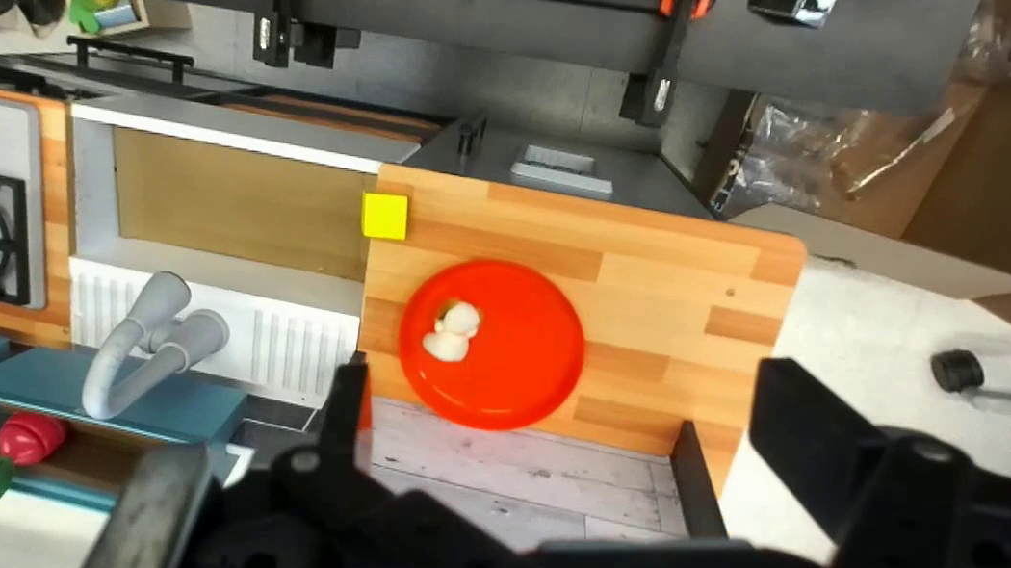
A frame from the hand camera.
### is the yellow block at (384, 215) thinner than 20 mm across
no

### What's the length of the vector from the yellow block at (384, 215) to the grey faucet at (116, 355), in mm? A rough figure will do. Answer in a sentence.
The grey faucet at (116, 355) lies at a distance from the yellow block at (384, 215) of about 263 mm.

### Camera-to-tan wooden counter at (658, 297) range, in mm? A rough figure will do. Answer in a sentence.
Looking through the camera, the tan wooden counter at (658, 297) is about 667 mm away.

